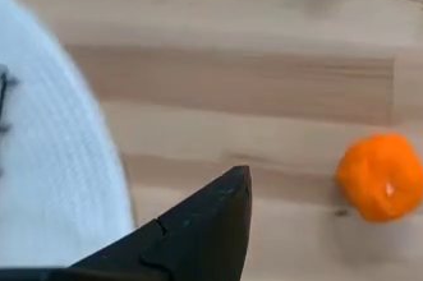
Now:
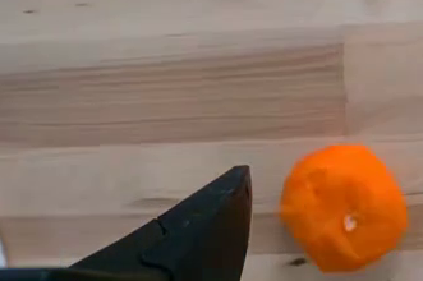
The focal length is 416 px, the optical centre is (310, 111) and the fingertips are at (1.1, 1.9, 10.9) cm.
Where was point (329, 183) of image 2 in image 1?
[376, 160]
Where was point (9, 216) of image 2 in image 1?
[132, 153]
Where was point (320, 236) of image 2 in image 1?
[367, 195]
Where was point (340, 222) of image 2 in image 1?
[383, 187]
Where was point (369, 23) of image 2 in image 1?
[418, 48]
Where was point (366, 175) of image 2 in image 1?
[404, 158]
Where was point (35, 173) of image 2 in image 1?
[153, 123]
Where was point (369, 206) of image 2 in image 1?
[404, 179]
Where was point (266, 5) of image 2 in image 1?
[341, 23]
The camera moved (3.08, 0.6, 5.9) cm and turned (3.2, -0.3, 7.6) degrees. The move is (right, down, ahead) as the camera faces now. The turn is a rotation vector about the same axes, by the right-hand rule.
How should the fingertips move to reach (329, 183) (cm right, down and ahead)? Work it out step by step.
Same point in image 1: (376, 160)
Lens distortion: small
With the camera's turn undone = (376, 160) rotated by (-3.2, 0.3, -7.6) degrees = (386, 174)
Shift in x = 386 - 329 = 57 px
Pixels from centre = 386 - 310 = 76 px
Depth = (focal length · move right - pixels from centre · move ahead) / shift = (416 · 3.08 - 76 · 5.9) / 57 = (1281.28 - 448.4) / 57 = 832.88 / 57 = 14.6 cm
Right of the camera = (x - centre x) · depth / focal length = (329 - 310) · 14.6 / 416 = 0.7 cm
Down from the camera = (y - centre y) · depth / focal length = (183 - 111) · 14.6 / 416 = 2.5 cm
From the fingertips = (right, down, depth) - fingertips = (0.7, 2.5, 14.6) - (1.1, 1.9, 10.9) = (-0.4, 0.6, 3.7) cm
Between the fingers? no
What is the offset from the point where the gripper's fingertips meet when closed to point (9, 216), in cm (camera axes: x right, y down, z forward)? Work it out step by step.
Same point in image 1: (132, 153)
Lens distortion: small
With the camera's turn undone = (132, 153) rotated by (-3.2, 0.3, -7.6) degrees = (142, 200)
Shift in x = 142 - 9 = 133 px
Pixels from centre = 142 - 310 = -168 px
Depth = (focal length · move right - pixels from centre · move ahead) / shift = (416 · 3.08 - (-168) · 5.9) / 133 = (1281.28 - (-991.2)) / 133 = 2272.48 / 133 = 17.1 cm
Right of the camera ≈ -12.6 cm
Down from the camera ≈ 4.4 cm
From the fingertips = (right, down, depth) - fingertips = (-12.6, 4.4, 17.1) - (1.1, 1.9, 10.9) = (-13.7, 2.5, 6.2) cm
Between the fingers? no
